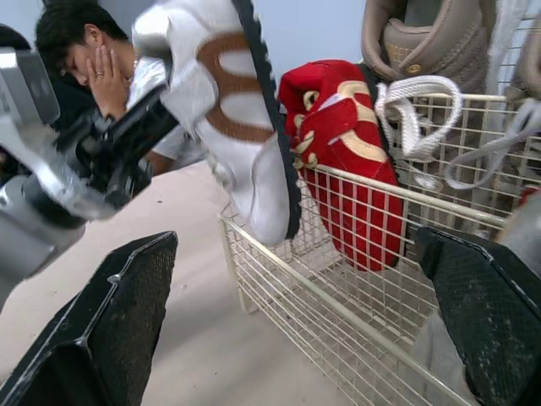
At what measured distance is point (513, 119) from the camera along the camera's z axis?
0.183 m

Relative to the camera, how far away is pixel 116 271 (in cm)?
6.9

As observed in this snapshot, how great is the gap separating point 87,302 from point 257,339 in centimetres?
23.5

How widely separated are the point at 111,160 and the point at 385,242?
0.184 meters

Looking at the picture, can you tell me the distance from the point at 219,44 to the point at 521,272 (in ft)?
0.527

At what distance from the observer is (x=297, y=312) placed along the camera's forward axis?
0.964 feet

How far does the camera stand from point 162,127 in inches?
8.03

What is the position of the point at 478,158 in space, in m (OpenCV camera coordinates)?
(0.125, -0.028, 0.197)

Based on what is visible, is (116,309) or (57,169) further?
(57,169)

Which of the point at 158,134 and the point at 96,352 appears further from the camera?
the point at 158,134

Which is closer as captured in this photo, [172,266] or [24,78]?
[172,266]

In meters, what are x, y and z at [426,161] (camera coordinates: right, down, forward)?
(0.102, -0.029, 0.216)

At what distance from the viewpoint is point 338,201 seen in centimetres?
23.4

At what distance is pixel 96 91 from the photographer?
882mm

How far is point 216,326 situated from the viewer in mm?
294

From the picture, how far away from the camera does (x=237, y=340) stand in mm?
278

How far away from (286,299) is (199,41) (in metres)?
0.215
